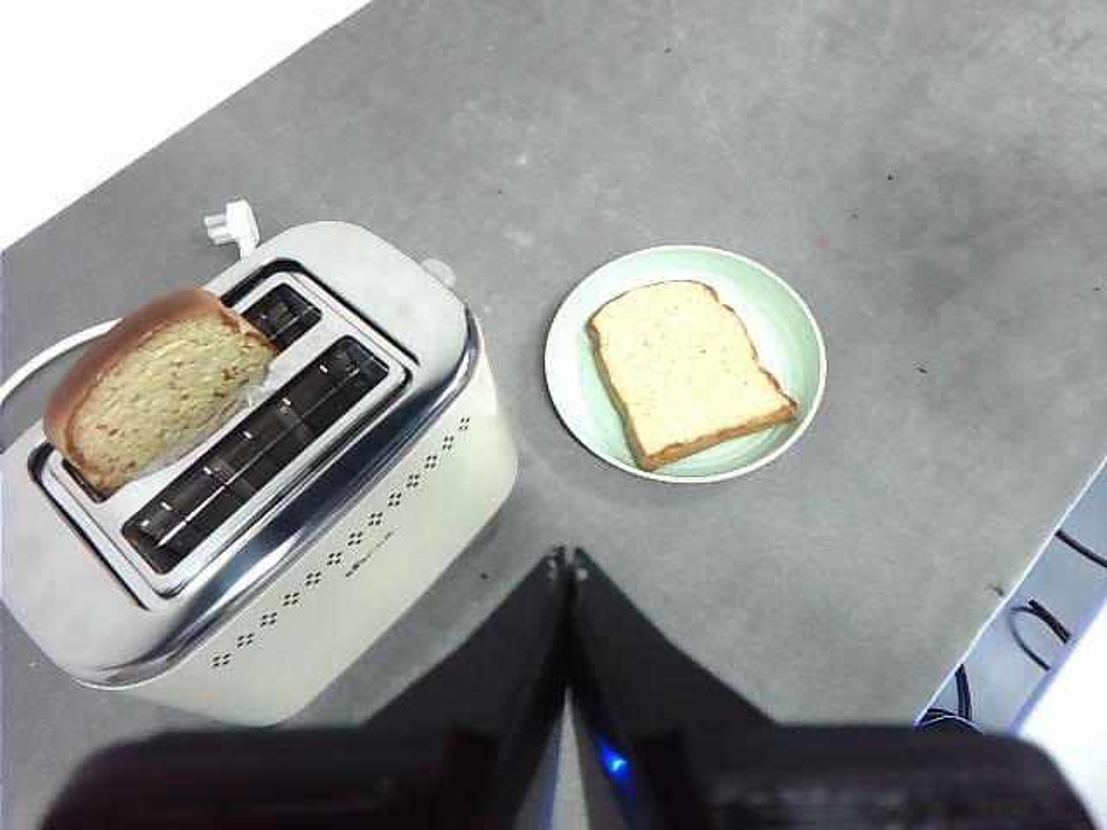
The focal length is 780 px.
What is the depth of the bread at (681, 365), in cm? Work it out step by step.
Physical size ~ 11.4 cm
Edges: (611, 393), (750, 339)
Size in the image = sqrt((750 - 611)**2 + (393 - 339)**2) = 149 px
Distance = focal length * physical size / size in the image = 780 * 11.4 / 149 = 59.7 cm
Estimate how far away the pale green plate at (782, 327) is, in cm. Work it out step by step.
Physical size ~ 20.3 cm
Edges: (545, 363), (825, 363)
Size in the image = 825 - 545 = 280 px
Distance = focal length * physical size / size in the image = 780 * 20.3 / 280 = 56.5 cm
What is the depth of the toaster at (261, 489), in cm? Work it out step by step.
Physical size ~ 24.2 cm
Edges: (54, 659), (473, 317)
Size in the image = sqrt((473 - 54)**2 + (659 - 317)**2) = 541 px
Distance = focal length * physical size / size in the image = 780 * 24.2 / 541 = 34.9 cm
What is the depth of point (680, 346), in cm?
59.2
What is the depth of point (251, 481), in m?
0.379
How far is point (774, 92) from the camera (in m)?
0.707
